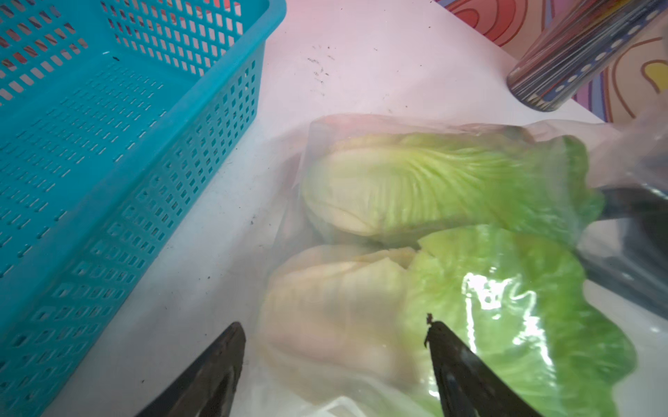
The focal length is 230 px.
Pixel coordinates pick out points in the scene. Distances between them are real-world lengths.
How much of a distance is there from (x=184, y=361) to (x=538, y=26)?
64.6cm

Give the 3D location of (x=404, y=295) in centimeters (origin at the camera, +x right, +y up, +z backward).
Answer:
(3.3, -4.1, -11.2)

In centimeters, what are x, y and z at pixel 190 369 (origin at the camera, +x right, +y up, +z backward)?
(-4.3, -4.6, -6.9)

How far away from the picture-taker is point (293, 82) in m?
0.301

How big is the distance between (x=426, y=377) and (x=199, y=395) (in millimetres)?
92

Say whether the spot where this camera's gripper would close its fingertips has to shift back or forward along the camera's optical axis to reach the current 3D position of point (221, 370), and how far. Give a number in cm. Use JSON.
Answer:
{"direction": "back", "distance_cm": 1.8}

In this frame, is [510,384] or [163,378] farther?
[163,378]

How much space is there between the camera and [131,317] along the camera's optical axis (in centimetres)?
17.3

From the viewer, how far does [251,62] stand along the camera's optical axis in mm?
187

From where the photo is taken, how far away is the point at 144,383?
0.521ft

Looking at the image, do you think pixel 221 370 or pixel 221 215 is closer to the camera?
pixel 221 370

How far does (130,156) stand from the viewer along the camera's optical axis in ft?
0.365

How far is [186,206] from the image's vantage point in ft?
0.644

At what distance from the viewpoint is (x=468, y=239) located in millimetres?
113

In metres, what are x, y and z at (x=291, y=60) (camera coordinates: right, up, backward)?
(-0.060, 0.185, -0.319)

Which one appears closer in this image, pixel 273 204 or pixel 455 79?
pixel 273 204

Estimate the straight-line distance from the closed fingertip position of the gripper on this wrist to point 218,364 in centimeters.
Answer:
4.3

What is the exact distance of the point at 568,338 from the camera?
0.344ft

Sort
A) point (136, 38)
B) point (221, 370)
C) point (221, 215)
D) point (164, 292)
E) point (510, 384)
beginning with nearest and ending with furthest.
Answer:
1. point (221, 370)
2. point (510, 384)
3. point (164, 292)
4. point (221, 215)
5. point (136, 38)

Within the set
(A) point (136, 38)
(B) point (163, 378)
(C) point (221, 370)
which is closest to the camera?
(C) point (221, 370)

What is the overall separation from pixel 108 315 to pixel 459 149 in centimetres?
25.3

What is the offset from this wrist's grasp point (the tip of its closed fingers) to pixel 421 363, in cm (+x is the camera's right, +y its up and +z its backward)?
(3.9, -1.7, -1.1)

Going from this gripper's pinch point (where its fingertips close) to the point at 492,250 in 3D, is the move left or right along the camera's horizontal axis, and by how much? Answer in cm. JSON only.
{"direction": "right", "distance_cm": 7.5}

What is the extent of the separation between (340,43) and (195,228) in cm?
31.4

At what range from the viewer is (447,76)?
34.8 centimetres

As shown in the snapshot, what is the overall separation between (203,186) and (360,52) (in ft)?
0.934

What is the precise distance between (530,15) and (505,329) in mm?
531
